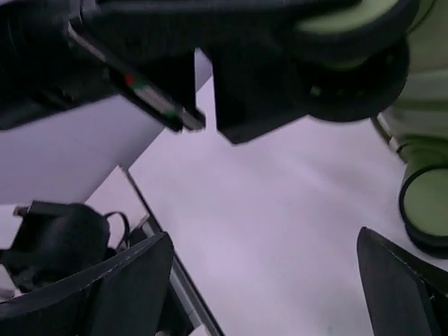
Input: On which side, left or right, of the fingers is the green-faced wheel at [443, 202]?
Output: right
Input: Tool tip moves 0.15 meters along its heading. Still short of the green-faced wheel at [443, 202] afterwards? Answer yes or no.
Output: no
